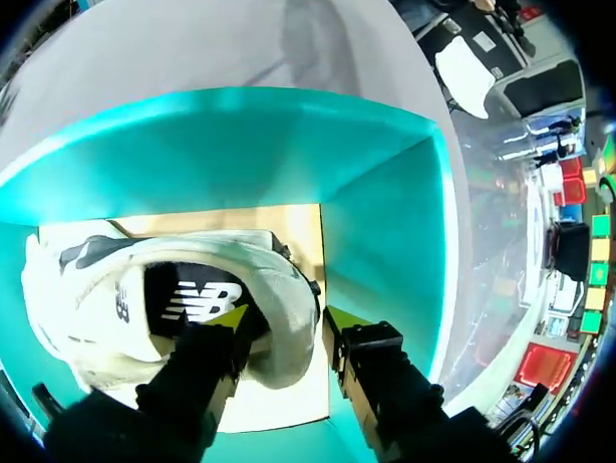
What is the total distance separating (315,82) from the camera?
20.2 cm

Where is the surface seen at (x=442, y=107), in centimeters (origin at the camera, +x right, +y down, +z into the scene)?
(24.7, -22.0, 27.7)

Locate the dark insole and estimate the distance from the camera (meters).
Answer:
(201, 297), 0.125 meters

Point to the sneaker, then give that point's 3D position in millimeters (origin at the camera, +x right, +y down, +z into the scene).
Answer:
(254,256), at (-25, 12, 98)

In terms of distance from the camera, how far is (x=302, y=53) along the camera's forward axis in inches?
7.82

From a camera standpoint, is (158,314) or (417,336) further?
(158,314)

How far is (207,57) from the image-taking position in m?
0.164

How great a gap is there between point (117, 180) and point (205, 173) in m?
0.046

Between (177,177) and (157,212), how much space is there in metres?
0.087

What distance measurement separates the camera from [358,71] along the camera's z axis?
0.222 m

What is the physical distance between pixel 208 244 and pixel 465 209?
0.363 meters

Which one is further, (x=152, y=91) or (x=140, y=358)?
(x=152, y=91)

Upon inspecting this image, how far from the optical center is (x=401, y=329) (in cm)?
9.4

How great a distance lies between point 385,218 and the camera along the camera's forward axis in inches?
4.20

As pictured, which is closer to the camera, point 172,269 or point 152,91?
point 172,269

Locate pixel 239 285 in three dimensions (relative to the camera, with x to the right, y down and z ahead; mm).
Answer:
(-45, 36, 133)

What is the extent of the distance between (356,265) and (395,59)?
1.150 ft

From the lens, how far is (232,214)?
0.174m

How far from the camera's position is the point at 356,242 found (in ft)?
0.452
